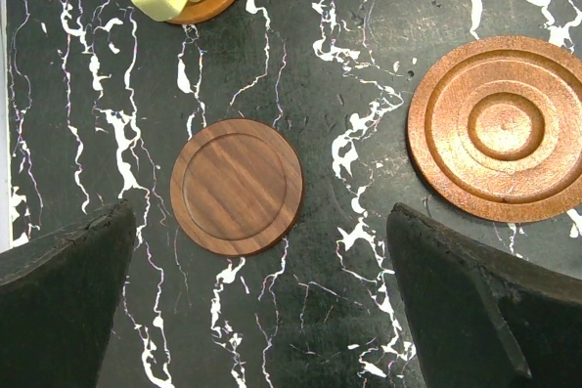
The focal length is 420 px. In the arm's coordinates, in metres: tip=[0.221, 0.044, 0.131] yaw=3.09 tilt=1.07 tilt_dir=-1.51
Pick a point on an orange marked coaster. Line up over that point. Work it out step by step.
Orange marked coaster: pixel (511, 126)
Where the gripper would land: (301, 220)
Error right in the image ≈ 0.123 m
Error up in the image ≈ 0.052 m
Image right, in the arm's axes = (cos(yaw), sin(yaw)) = (cos(3.09), sin(3.09)) = (-0.999, 0.052)
Image up, in the arm's axes = (-sin(yaw), cos(yaw)) = (-0.052, -0.999)
Move = error right · image right + error up · image up = 0.123 · (-0.999, 0.052) + 0.052 · (-0.052, -0.999) = (-0.126, -0.046) m
Target = tip + move = (0.221, 0.044) + (-0.126, -0.046) = (0.095, -0.002) m
Length of the move = √((-0.126)² + (-0.046)²) = 0.134 m
Already lined up (within 0.02 m)? 0.134 ≥ 0.02, so no
